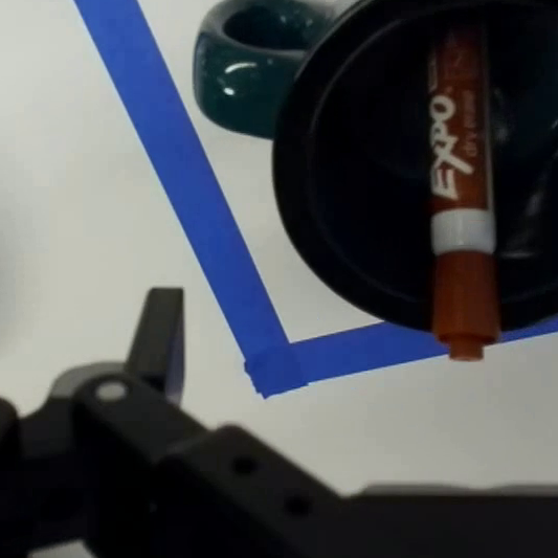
Edge to edge, how wide is the marker? (in cm) Answer in JSON.
Answer: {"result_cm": 1.7}
How long is the marker? (in cm) Answer in JSON.
Answer: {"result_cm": 9.9}
Give me the range from the camera to the dark teal cup. (in cm) Answer in JSON.
Answer: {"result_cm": 21.1}
